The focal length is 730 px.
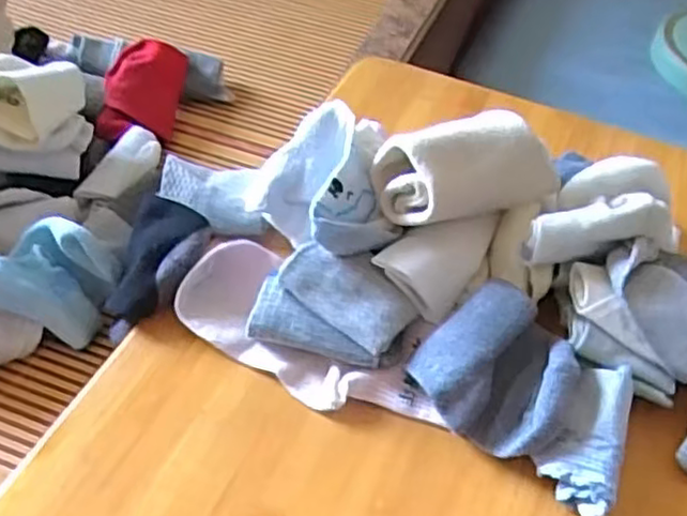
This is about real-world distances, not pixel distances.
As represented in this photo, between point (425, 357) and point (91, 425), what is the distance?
0.197 m

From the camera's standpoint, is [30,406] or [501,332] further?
[30,406]

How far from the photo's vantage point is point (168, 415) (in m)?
0.422

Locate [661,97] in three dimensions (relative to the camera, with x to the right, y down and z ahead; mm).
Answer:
(382, -192, 872)

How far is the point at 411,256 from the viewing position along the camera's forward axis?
1.479 feet

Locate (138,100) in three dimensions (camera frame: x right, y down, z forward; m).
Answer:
(-0.176, -0.136, 0.626)

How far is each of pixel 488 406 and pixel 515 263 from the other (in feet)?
0.305

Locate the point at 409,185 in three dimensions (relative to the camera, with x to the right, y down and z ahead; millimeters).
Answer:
(39, -43, 431)

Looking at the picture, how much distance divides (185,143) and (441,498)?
39.3 cm

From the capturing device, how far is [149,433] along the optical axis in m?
0.414

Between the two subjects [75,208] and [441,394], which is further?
[75,208]

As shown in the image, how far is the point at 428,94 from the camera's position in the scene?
64.5 centimetres

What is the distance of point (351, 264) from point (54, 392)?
226mm

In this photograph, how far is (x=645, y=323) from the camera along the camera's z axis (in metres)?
0.418

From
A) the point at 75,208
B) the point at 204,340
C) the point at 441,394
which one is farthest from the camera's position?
the point at 75,208

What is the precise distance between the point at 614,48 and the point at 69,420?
80.6cm

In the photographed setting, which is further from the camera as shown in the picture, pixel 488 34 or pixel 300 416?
pixel 488 34

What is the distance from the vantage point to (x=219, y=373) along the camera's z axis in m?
0.442

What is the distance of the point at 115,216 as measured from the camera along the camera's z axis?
1.749 feet

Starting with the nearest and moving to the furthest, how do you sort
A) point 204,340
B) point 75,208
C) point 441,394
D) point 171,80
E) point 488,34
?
point 441,394, point 204,340, point 75,208, point 171,80, point 488,34

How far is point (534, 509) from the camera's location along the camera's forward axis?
0.394 metres

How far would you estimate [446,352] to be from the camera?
0.417m

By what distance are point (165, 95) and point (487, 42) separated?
0.500 metres
